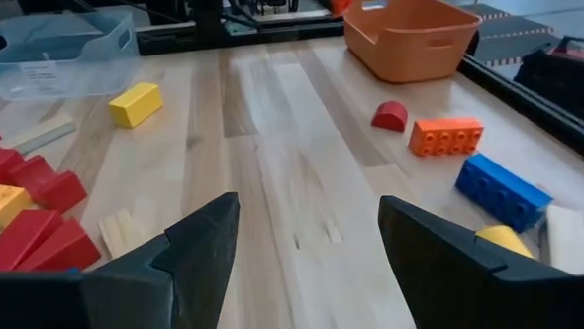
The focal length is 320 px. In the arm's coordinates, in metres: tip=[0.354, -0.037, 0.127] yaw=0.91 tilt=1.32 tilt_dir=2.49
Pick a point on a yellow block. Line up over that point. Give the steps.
Yellow block: at (135, 105)
Where the gripper would land: below the picture
Gap right in the picture ≈ -0.192 m
Gap up in the picture ≈ 0.271 m
Picture right, in the arm's axes = (cos(yaw), sin(yaw)) = (cos(0.91), sin(0.91)) = (0.614, 0.790)
Picture up, in the arm's axes = (-sin(yaw), cos(yaw)) = (-0.790, 0.614)
Move = gap right × picture right + gap up × picture up = -0.192 × (0.614, 0.790) + 0.271 × (-0.790, 0.614) = (-0.332, 0.015) m
New position = tip + move = (0.354, -0.037) + (-0.332, 0.015) = (0.022, -0.022) m
Distance to move = √((-0.332)² + 0.015²) = 0.332 m
Lined up to begin with (within 0.02 m)? 0.332 ≥ 0.02, so no
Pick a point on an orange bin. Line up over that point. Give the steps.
Orange bin: at (410, 32)
Where the gripper would land: below the picture
Gap right in the picture ≈ 0.148 m
Gap up in the picture ≈ 0.334 m
Picture right, in the arm's axes = (cos(yaw), sin(yaw)) = (cos(0.91), sin(0.91)) = (0.614, 0.790)
Picture up, in the arm's axes = (-sin(yaw), cos(yaw)) = (-0.790, 0.614)
Move = gap right × picture right + gap up × picture up = 0.148 × (0.614, 0.790) + 0.334 × (-0.790, 0.614) = (-0.173, 0.322) m
New position = tip + move = (0.354, -0.037) + (-0.173, 0.322) = (0.181, 0.285) m
Distance to move = √((-0.173)² + 0.322²) = 0.366 m
Lined up to begin with (within 0.02 m)? 0.366 ≥ 0.02, so no
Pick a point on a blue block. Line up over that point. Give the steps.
Blue block: at (498, 190)
Where the gripper would land: below the picture
Gap right in the picture ≈ 0.160 m
Gap up in the picture ≈ 0.114 m
Picture right, in the arm's axes = (cos(yaw), sin(yaw)) = (cos(0.91), sin(0.91)) = (0.614, 0.790)
Picture up, in the arm's axes = (-sin(yaw), cos(yaw)) = (-0.790, 0.614)
Move = gap right × picture right + gap up × picture up = 0.160 × (0.614, 0.790) + 0.114 × (-0.790, 0.614) = (0.008, 0.196) m
New position = tip + move = (0.354, -0.037) + (0.008, 0.196) = (0.362, 0.159) m
Distance to move = √(0.008² + 0.196²) = 0.196 m
Lined up to begin with (within 0.02 m)? 0.196 ≥ 0.02, so no
